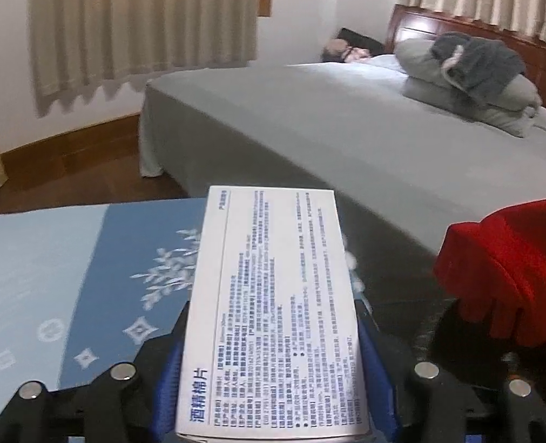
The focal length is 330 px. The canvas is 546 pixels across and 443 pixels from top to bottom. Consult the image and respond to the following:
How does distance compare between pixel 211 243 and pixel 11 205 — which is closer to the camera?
pixel 211 243

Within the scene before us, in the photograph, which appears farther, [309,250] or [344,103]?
[344,103]

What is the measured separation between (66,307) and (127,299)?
0.240 feet

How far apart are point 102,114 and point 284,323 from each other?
7.119 feet

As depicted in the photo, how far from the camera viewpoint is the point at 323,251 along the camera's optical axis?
0.397 ft

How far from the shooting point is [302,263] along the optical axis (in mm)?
117

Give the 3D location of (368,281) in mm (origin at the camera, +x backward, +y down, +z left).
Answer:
(-699, 133, -208)

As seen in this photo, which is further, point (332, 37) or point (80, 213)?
point (332, 37)

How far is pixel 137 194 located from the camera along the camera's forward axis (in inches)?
58.46

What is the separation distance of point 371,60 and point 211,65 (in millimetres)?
1158

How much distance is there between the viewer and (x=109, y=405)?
0.061m

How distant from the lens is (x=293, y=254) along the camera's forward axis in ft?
0.389

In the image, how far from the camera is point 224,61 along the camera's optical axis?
82.18 inches

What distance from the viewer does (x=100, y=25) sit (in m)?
1.484

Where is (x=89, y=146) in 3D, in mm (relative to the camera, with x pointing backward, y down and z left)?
(-1853, -481, 1172)

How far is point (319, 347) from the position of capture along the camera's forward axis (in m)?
0.094

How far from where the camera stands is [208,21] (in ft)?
6.102

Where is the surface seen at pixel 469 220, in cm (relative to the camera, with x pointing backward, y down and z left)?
(-56.5, -0.2, -38.3)

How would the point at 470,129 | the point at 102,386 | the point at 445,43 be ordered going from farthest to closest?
the point at 445,43
the point at 470,129
the point at 102,386

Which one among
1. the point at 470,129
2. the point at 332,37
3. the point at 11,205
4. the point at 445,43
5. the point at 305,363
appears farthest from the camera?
the point at 332,37

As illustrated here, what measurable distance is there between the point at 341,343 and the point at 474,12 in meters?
2.659

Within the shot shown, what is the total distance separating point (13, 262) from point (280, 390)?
433mm

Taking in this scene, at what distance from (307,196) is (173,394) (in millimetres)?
95
